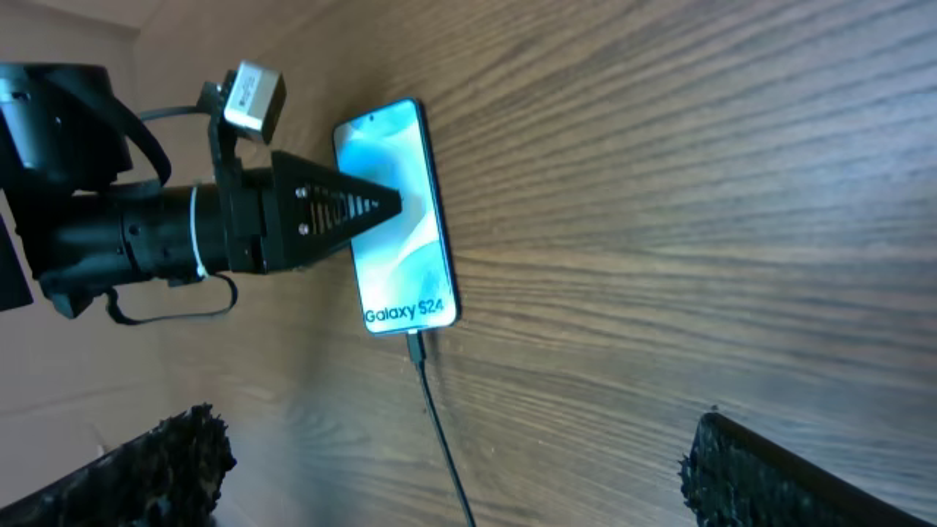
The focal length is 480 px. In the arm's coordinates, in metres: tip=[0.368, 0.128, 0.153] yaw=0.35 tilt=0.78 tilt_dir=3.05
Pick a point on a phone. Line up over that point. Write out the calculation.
Phone: at (407, 293)
Spot straight below the gripper: (707, 306)
Error right in the picture ≈ -0.196 m
Error up in the picture ≈ -0.018 m (measured in the arm's xy plane; from this camera angle, the point appears above the landing spot)
Picture right, in the arm's axes = (cos(yaw), sin(yaw)) = (cos(0.35), sin(0.35)) = (0.939, 0.343)
Picture up, in the arm's axes = (-sin(yaw), cos(yaw)) = (-0.343, 0.939)
Move = error right * picture right + error up * picture up = -0.196 * (0.939, 0.343) + (-0.018) * (-0.343, 0.939) = (-0.178, -0.084) m
Target = tip + move = (0.368, 0.128) + (-0.178, -0.084) = (0.190, 0.044) m
Length of the move = sqrt((-0.178)^2 + (-0.084)^2) = 0.197 m
Already lined up (within 0.02 m)? 0.197 >= 0.02, so no
